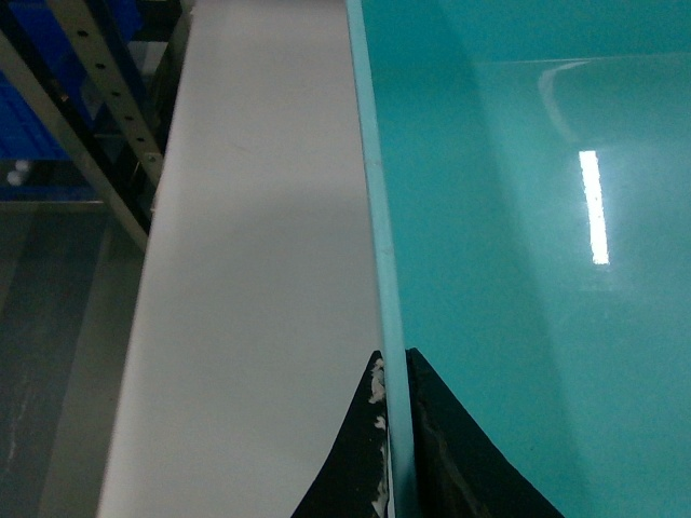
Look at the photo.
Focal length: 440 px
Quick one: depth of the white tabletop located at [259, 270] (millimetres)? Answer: Maybe 274 mm.
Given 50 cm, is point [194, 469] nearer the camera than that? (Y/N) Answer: Y
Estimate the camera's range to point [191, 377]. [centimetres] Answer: Maybe 24.1 cm.
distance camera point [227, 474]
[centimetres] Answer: The camera is 22.2 cm from point [227, 474].
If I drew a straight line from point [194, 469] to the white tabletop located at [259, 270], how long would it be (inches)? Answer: 4.6 in
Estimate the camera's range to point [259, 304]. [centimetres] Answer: Approximately 26.4 cm.
